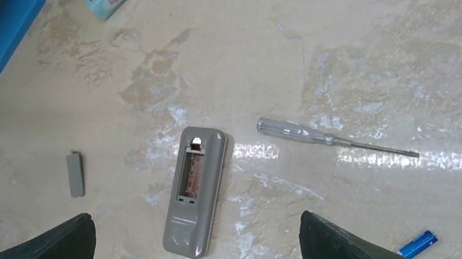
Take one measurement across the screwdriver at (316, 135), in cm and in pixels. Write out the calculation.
Real span ≈ 14.0 cm
Edge pixels: (257, 124), (418, 156)
Span in the image = √((418 − 257)² + (156 − 124)²) = 164 px
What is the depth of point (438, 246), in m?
0.267
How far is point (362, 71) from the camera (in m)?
0.306
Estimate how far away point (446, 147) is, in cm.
27.0
